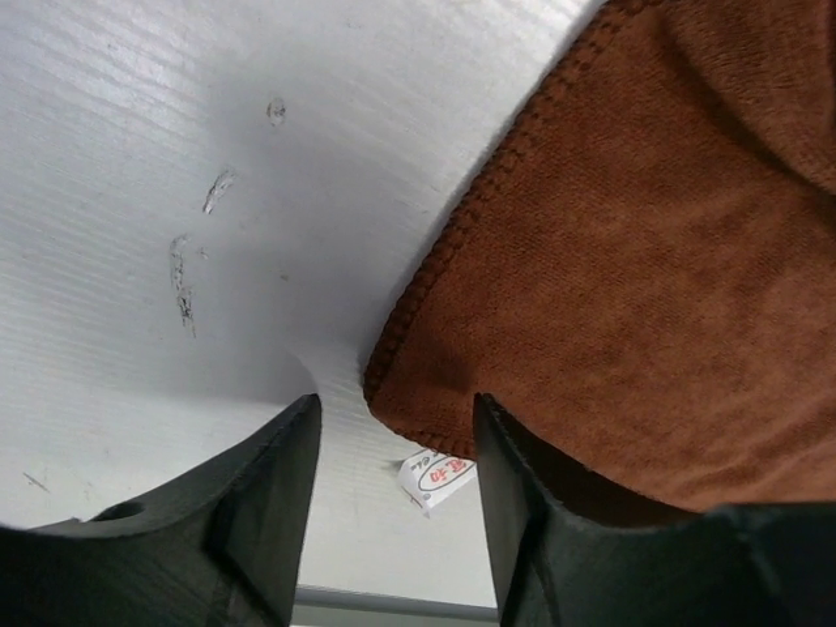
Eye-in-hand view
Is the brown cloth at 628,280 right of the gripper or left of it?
For the brown cloth at 628,280, it's right.
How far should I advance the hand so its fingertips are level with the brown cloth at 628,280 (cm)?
2.4 centimeters or so.
